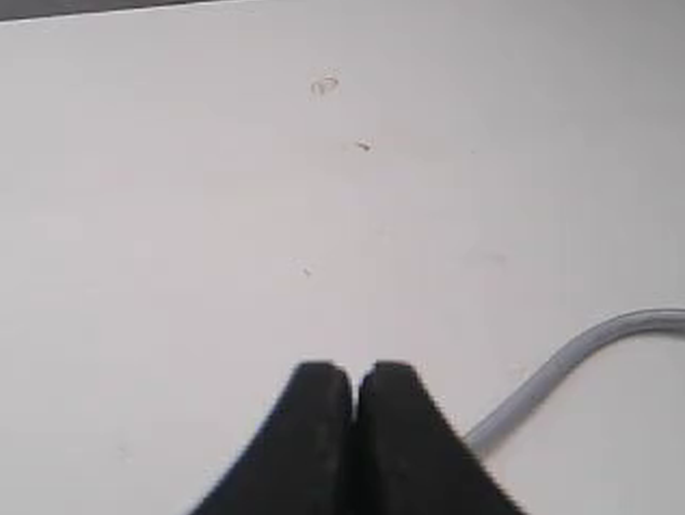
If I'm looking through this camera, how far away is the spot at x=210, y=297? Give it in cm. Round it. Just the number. 43
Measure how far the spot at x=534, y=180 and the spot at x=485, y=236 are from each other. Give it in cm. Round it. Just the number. 5
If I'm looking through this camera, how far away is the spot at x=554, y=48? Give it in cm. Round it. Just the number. 58
